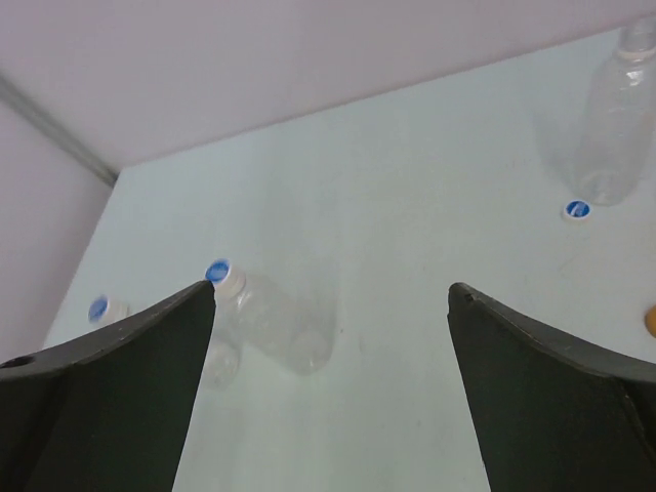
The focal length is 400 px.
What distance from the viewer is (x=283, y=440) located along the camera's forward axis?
18.48 inches

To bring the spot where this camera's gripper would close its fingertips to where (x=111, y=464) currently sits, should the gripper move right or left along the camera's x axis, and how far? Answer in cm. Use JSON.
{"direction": "left", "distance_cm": 4.5}

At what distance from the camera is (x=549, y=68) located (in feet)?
2.02

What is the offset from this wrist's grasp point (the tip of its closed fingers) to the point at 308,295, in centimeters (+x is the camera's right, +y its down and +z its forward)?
(-3.3, 4.9, 41.1)

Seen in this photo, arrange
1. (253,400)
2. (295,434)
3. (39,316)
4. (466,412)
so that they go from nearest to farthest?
(466,412) → (295,434) → (253,400) → (39,316)

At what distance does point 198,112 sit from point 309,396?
1.973 ft

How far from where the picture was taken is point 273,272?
607mm

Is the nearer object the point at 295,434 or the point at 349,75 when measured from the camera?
the point at 295,434

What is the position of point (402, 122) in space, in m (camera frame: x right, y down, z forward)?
(0.117, -0.212, 0.671)

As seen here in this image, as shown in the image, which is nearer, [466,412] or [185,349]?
[185,349]

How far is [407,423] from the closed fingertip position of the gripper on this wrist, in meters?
0.34

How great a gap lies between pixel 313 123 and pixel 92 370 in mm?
730

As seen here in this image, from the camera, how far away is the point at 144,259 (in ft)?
2.41

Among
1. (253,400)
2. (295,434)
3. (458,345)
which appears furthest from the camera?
(253,400)

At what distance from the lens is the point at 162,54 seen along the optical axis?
697 mm

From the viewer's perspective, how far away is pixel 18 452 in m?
0.06

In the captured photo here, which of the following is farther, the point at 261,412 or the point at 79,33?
the point at 79,33

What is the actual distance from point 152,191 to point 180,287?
29.2cm

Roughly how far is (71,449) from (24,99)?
3.166 ft

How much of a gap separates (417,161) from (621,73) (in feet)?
0.95

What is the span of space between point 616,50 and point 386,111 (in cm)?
38.4

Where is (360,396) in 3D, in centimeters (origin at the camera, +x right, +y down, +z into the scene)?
(3.2, 17.1, 46.3)

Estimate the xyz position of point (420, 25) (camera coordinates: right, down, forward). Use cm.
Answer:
(14.1, -35.7, 63.5)

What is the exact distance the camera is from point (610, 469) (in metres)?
0.07

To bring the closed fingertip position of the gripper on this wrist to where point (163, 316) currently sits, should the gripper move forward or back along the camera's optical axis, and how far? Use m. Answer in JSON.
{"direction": "back", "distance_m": 0.041}

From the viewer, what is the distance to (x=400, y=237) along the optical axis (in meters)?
0.56

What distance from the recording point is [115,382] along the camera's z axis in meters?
0.08
